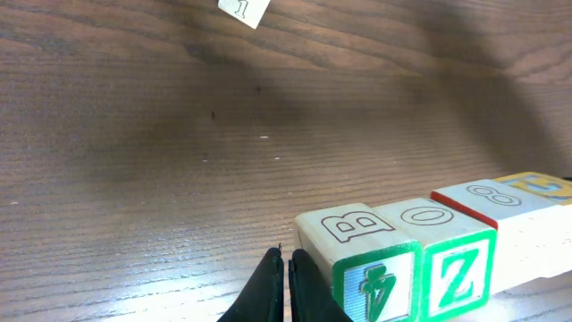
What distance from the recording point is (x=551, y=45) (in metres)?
0.357

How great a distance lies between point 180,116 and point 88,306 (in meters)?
0.121

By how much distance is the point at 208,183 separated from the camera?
191 mm

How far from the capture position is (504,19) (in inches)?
12.83

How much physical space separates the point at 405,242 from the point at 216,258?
140 millimetres

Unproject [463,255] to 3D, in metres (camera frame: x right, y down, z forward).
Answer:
(0.053, 0.028, 0.088)

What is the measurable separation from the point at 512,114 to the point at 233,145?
31.1cm

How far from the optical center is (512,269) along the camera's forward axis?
0.315 feet

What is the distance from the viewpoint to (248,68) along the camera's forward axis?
0.208 metres

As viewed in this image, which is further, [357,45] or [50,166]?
[357,45]

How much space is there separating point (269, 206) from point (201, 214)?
0.152 feet

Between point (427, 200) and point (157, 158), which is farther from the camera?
point (157, 158)

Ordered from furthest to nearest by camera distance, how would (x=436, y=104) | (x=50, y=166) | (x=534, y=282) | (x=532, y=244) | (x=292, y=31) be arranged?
(x=534, y=282) > (x=436, y=104) > (x=292, y=31) > (x=50, y=166) > (x=532, y=244)

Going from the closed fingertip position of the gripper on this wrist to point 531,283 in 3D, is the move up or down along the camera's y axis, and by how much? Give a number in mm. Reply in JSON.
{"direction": "down", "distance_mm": 95}

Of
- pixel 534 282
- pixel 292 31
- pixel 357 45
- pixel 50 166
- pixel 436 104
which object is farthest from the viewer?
pixel 534 282

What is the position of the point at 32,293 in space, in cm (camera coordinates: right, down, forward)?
(-13.6, 7.0, 15.3)

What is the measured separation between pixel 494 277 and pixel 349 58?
0.634ft

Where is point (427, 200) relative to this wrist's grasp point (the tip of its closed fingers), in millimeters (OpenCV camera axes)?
(55, -19, 17)

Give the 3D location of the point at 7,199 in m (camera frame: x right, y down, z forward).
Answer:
(-0.148, 0.020, 0.152)

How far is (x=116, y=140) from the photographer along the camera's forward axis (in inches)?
6.81

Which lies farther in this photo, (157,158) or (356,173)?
(356,173)

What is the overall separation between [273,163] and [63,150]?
12.6 centimetres

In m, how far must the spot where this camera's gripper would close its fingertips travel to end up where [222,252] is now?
0.107

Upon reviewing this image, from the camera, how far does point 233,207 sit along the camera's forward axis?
0.641 ft

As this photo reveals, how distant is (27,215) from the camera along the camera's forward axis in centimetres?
15.4

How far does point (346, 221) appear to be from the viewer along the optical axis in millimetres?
95

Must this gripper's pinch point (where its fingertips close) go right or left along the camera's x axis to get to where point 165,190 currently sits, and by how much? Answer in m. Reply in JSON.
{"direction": "left", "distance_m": 0.075}
